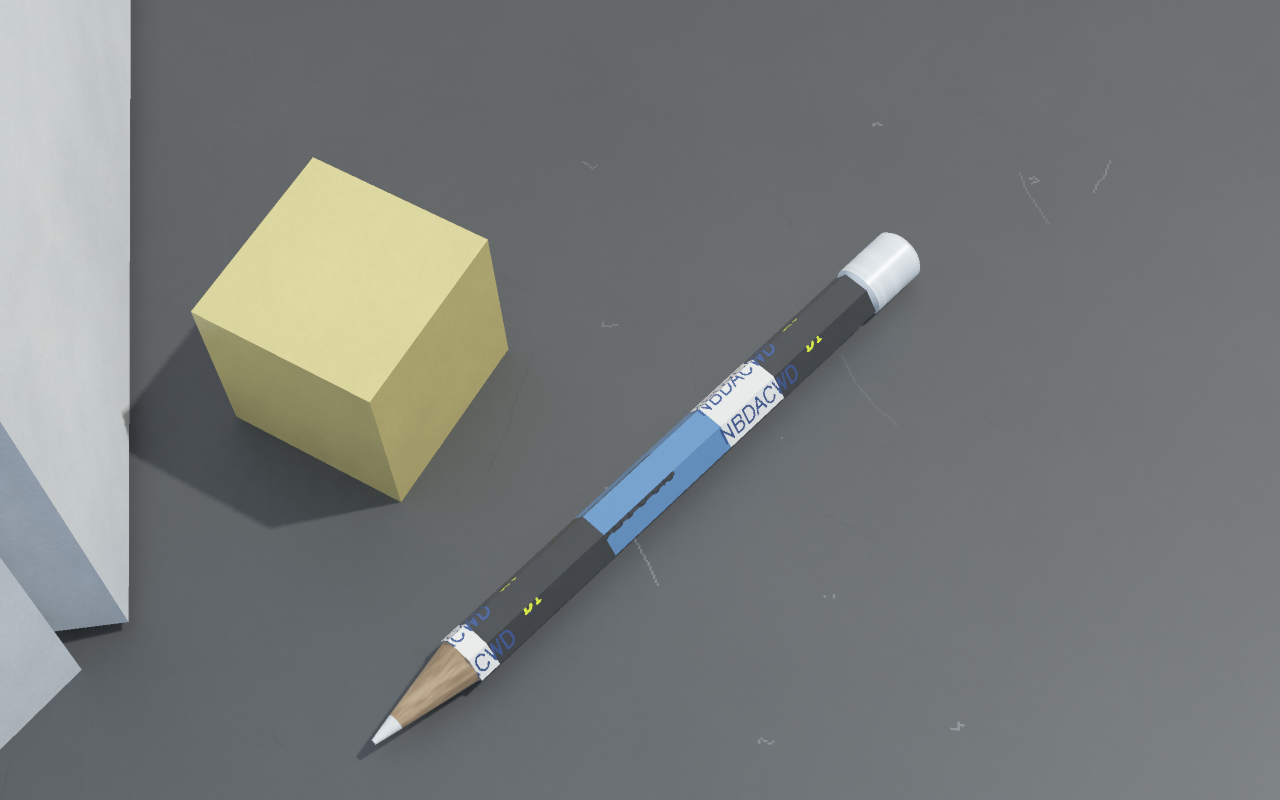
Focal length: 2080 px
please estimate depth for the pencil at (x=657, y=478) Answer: 14.9 inches
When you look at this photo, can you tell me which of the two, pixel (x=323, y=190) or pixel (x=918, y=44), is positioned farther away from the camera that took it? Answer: pixel (x=918, y=44)
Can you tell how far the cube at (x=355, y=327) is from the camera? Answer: 14.3 inches
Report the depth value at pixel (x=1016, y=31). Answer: 17.2 inches
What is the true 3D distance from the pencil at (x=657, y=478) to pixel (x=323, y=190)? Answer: 3.2 inches
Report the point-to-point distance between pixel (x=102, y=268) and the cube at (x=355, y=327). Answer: 2.3 inches
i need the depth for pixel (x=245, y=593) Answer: 15.0 inches
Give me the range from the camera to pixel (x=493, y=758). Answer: 14.3 inches
